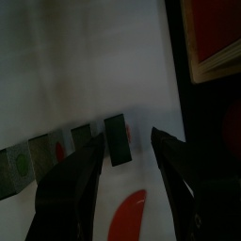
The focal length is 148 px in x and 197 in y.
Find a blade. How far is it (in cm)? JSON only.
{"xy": [127, 216], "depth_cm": 18.2}
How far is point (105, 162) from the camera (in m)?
0.18
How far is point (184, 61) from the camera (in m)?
0.18
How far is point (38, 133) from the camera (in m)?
0.18
